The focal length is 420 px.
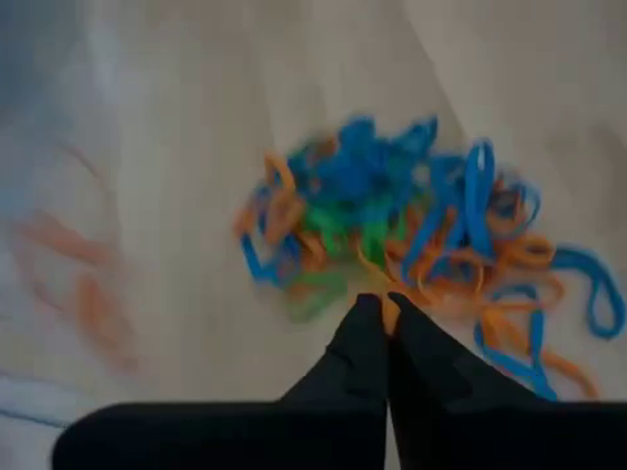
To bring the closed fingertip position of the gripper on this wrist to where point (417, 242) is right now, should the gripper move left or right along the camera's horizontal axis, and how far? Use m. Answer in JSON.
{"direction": "right", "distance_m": 0.038}

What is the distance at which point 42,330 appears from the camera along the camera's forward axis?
0.978 ft

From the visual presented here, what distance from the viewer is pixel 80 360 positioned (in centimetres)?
27.9

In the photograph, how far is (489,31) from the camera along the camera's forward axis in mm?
312

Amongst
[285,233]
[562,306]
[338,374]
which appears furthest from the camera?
[285,233]

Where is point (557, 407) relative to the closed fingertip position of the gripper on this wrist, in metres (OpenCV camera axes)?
(0.001, -0.006, -0.074)

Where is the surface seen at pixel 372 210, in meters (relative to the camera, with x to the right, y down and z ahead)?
(0.034, -0.014, 0.238)

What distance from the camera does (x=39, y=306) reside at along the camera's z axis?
0.308 m

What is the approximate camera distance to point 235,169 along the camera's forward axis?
317mm

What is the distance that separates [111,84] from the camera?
40.3cm

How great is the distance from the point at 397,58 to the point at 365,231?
16.4cm

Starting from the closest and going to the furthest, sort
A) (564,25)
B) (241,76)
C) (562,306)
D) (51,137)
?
(562,306), (564,25), (241,76), (51,137)

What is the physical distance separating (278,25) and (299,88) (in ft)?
0.275

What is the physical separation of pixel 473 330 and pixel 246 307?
0.441 feet

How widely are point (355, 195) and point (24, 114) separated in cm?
35.2

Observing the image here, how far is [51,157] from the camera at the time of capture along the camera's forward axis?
14.89 inches

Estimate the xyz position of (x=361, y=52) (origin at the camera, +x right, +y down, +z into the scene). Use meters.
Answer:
(0.039, -0.146, 0.337)

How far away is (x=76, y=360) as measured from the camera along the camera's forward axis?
28.0 centimetres

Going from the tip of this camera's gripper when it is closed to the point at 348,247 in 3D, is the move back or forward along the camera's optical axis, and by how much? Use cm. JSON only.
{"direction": "forward", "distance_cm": 13.5}

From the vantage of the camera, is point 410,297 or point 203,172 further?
point 203,172

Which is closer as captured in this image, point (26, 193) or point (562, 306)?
point (562, 306)

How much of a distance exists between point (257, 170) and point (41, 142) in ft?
0.711

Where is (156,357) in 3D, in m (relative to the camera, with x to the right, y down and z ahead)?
(-0.095, 0.075, 0.266)

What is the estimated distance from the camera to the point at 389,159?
0.813 ft

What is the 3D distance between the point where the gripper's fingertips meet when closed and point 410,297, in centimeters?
12.9

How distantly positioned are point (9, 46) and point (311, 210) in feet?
1.429

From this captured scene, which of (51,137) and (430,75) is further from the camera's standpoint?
(51,137)
